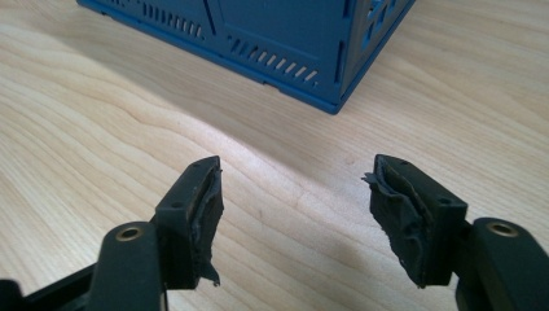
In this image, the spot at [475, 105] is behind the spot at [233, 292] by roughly 38 millimetres.
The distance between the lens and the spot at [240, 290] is 120 millimetres.
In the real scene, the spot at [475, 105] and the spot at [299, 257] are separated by 131 millimetres, point to point.
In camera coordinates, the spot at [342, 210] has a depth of 134 millimetres.
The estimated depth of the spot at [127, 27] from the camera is 221 millimetres.
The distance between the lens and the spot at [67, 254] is 133 millimetres.
